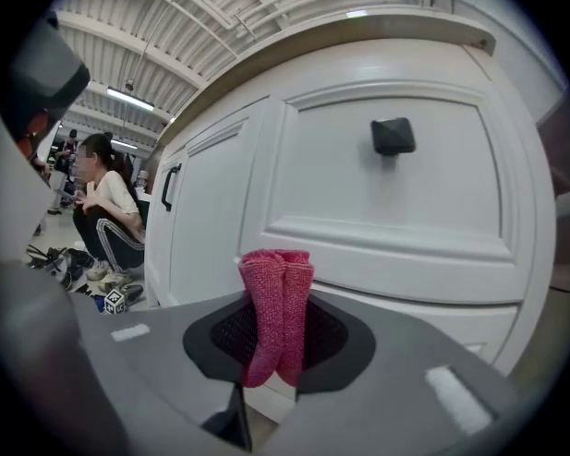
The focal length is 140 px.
| pixel of the folded pink cloth | (277, 303) |
| point (320, 190) depth estimate | 12 centimetres. |
| sensor-to-point (272, 280) distance | 8 centimetres. |
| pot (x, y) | Pot not found. |
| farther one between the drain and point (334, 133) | Drain not found. |
| black drawer knob (x, y) | (392, 136) |
